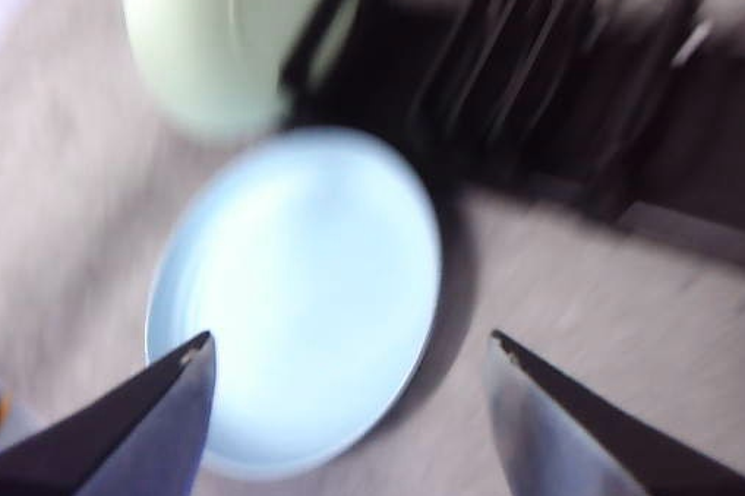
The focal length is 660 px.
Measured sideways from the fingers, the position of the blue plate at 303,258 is three centimetres to the left.
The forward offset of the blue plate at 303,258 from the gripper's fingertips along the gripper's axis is twenty-six centimetres.
